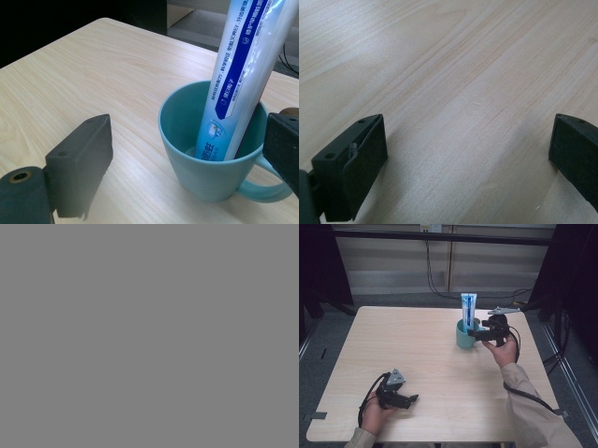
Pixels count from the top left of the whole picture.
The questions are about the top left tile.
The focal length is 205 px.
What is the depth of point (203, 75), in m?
0.356
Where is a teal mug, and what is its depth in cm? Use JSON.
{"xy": [209, 180], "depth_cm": 15.8}
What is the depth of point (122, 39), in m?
0.477
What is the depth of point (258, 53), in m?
0.139
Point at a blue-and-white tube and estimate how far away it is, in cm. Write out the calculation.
Pixel: (244, 70)
Opposite edges: (216, 65), (264, 86)
Size in pixels = sqrt((264 - 216)^2 + (86 - 65)^2) = 52 px
Real size ≈ 4.0 cm
Distance = focal length * real size / size in pixels = 205 * 4.0 / 52 = 15.8 cm
